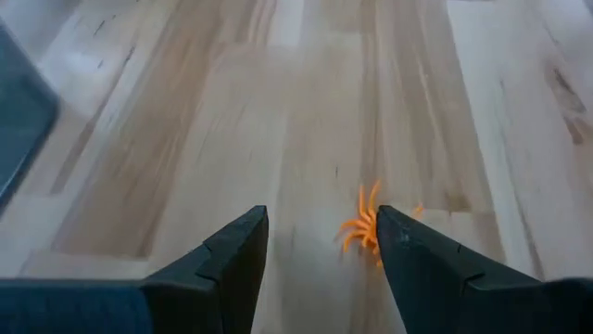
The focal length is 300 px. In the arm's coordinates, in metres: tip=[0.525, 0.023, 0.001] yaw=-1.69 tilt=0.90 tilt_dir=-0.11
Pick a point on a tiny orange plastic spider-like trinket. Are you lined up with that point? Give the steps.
Tiny orange plastic spider-like trinket: at (363, 224)
Spot straight below the gripper: (324, 229)
Gap right in the picture ~ 0.016 m
Gap up in the picture ~ 0.002 m
Picture right, in the arm's axes = (cos(yaw), sin(yaw)) = (cos(-1.69), sin(-1.69)) = (-0.119, -0.993)
Picture up, in the arm's axes = (-sin(yaw), cos(yaw)) = (0.993, -0.119)
Move = gap right * picture right + gap up * picture up = 0.016 * (-0.119, -0.993) + 0.002 * (0.993, -0.119) = (0.000, -0.016) m
Target = tip + move = (0.525, 0.023) + (0.000, -0.016) = (0.525, 0.007) m
Length of the move = sqrt(0.000**2 + (-0.016)**2) = 0.016 m
Lined up (within 0.02 m)? 0.016 < 0.02, so yes
